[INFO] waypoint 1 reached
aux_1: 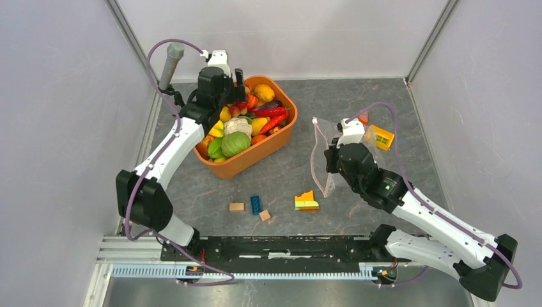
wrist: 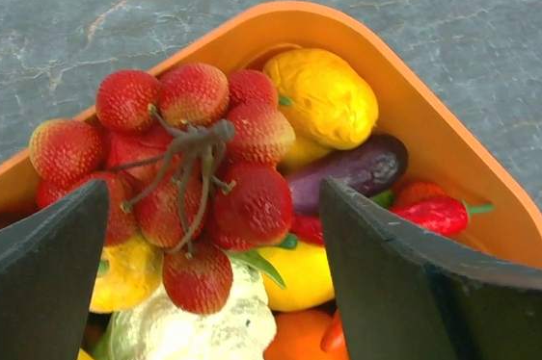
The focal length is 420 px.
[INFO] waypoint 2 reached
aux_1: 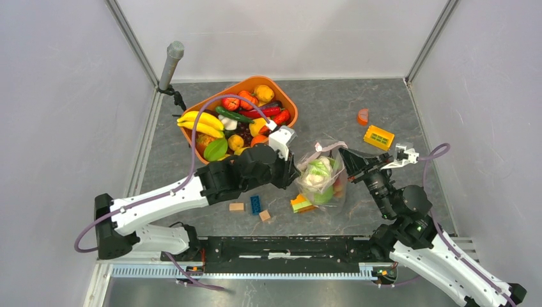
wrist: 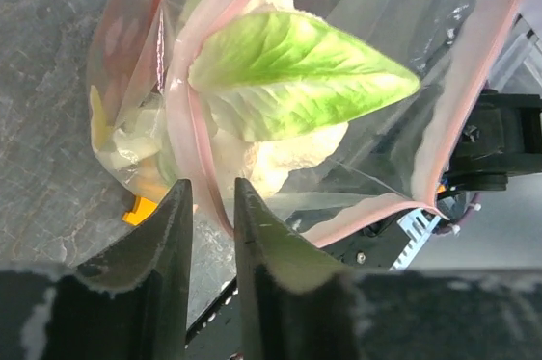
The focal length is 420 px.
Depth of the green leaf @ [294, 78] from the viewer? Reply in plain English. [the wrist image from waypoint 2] The depth is 6.0 in.
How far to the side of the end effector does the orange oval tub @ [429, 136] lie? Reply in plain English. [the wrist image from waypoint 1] Roughly 5.9 in right.
